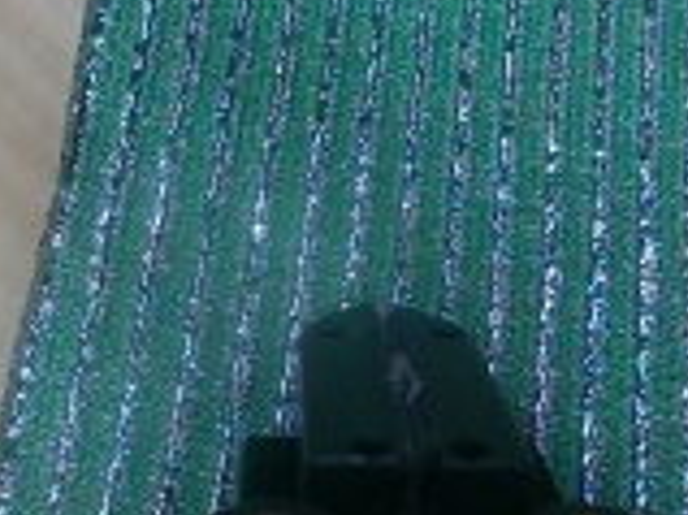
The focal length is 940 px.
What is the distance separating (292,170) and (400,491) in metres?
0.069

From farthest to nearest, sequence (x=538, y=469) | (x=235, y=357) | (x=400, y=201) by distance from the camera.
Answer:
(x=400, y=201), (x=235, y=357), (x=538, y=469)

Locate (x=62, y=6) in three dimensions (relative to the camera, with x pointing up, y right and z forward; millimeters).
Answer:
(38, -43, 146)

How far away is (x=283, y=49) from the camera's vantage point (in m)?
0.145

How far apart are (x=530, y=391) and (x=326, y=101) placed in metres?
0.052

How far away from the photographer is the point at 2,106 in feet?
0.455

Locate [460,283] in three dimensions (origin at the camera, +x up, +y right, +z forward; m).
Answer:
(-0.004, 0.016, 0.136)

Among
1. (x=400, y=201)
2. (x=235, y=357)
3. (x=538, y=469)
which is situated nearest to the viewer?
(x=538, y=469)

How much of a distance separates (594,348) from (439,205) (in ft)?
0.099

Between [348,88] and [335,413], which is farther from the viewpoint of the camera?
[348,88]

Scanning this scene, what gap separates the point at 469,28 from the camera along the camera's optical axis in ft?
0.491

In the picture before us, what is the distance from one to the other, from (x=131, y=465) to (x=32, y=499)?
14mm

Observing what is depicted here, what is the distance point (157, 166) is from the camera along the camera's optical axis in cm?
13.6

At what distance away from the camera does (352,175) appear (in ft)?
0.459

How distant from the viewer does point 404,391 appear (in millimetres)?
91

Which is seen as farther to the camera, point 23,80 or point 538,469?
point 23,80

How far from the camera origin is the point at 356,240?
0.445ft

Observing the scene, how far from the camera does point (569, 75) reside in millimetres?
149

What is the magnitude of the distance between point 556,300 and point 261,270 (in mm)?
42

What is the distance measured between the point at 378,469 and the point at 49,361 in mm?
64

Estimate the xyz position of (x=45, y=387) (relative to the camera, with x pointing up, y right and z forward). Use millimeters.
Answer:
(-18, -40, 124)

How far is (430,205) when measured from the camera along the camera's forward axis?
0.458 feet

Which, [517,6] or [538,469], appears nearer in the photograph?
[538,469]
